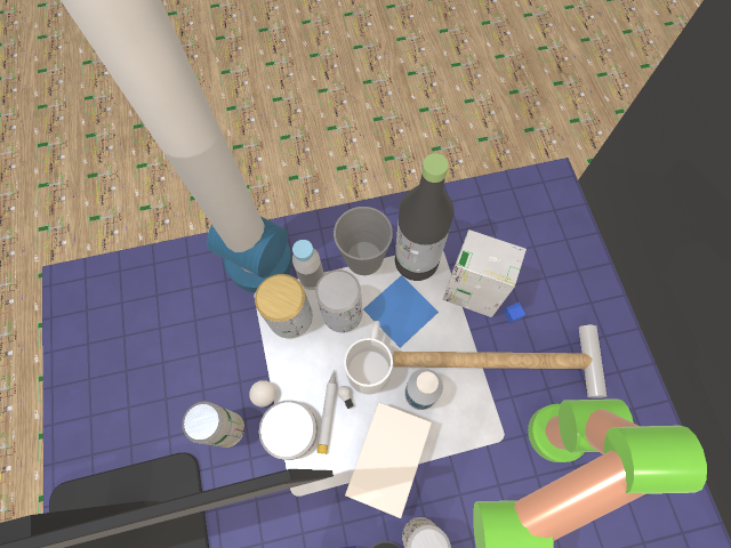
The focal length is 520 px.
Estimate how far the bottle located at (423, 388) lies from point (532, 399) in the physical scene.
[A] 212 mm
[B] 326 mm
[A] 212 mm
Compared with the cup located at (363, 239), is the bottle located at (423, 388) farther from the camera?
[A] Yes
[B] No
[B] No
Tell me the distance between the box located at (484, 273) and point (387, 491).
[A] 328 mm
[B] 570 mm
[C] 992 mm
[A] 328 mm
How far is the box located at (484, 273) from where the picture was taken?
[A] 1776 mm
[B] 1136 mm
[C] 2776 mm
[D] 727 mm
[D] 727 mm
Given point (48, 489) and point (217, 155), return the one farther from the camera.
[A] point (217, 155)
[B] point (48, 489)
[B] point (48, 489)
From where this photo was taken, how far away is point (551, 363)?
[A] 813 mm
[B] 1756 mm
[A] 813 mm
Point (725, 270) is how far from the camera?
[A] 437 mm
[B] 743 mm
[B] 743 mm
